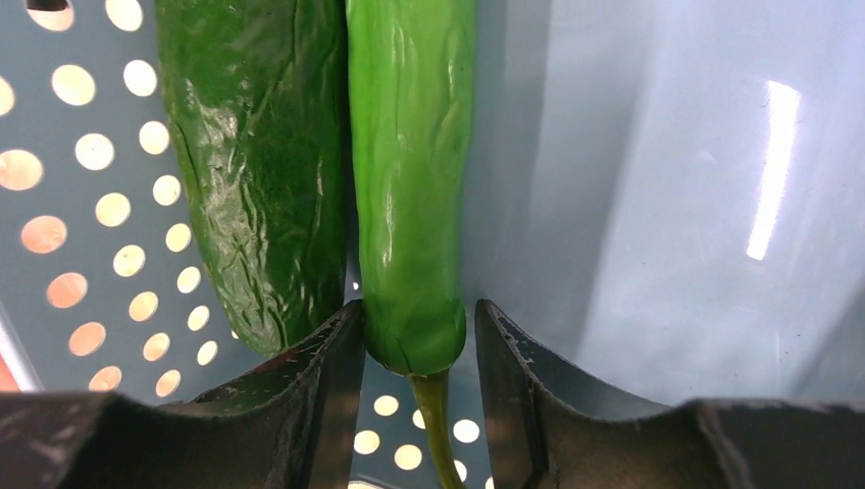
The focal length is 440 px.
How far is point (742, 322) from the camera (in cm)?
12.5
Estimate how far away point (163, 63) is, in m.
0.105
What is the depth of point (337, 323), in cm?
11.5
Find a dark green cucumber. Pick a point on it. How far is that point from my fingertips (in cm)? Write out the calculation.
Where the fingertips would meet: at (420, 308), depth ≈ 14.9 cm
Dark green cucumber: at (250, 51), depth ≈ 10.0 cm
Forward = object depth - fingertip depth = 10.0 - 14.9 = -4.9 cm
Right of the fingertips ≈ -3.8 cm
Down from the fingertips ≈ -6.5 cm
Distance = sqrt(forward^2 + right^2 + down^2) = sqrt((-4.9)^2 + (-3.8)^2 + (-6.5)^2) = 9.0 cm
